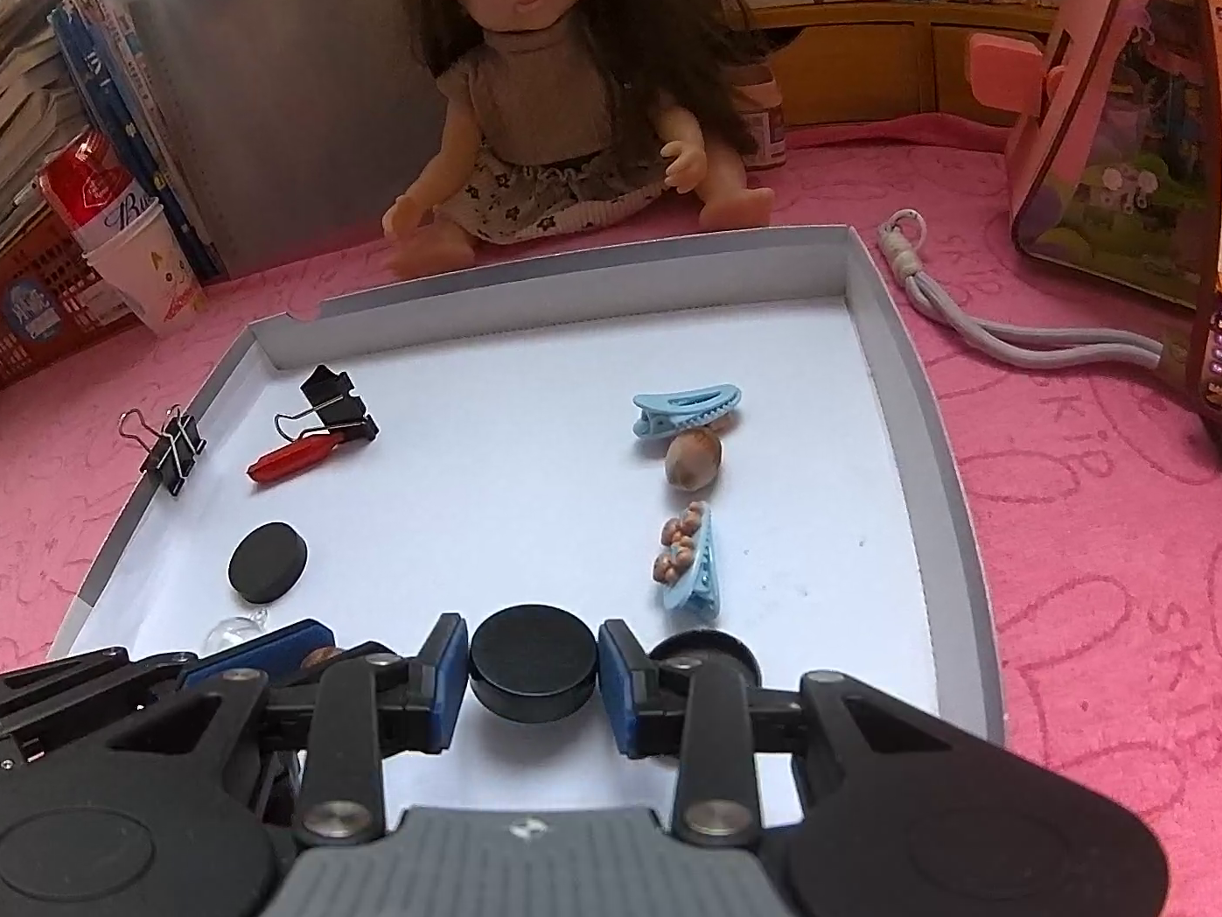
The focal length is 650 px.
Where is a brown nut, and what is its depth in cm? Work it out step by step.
Location: (694, 458)
Edge pixels: (664, 461), (721, 461)
Span in the image = 721 - 664 = 57 px
Real span: about 1.9 cm
Distance from the camera = focal length * real span / span in the image = 650 * 1.9 / 57 = 21.7 cm
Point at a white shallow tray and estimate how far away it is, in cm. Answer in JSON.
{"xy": [925, 411], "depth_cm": 16.6}
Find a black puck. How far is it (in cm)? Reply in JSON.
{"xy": [534, 672], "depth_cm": 14.2}
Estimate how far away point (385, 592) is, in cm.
22.0
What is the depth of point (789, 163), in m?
0.349
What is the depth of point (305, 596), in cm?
22.9
